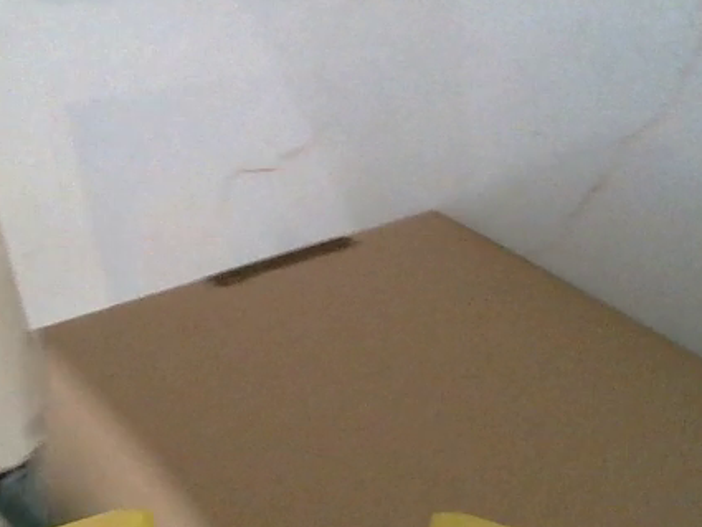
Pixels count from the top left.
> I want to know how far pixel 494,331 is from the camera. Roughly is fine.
19 centimetres.
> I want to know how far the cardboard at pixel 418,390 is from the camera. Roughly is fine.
16 centimetres.
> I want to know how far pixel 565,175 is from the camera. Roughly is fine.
22 centimetres.
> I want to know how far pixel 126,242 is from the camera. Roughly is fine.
44 centimetres.
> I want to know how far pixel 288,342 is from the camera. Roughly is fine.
17 centimetres.
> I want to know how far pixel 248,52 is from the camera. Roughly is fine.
30 centimetres.
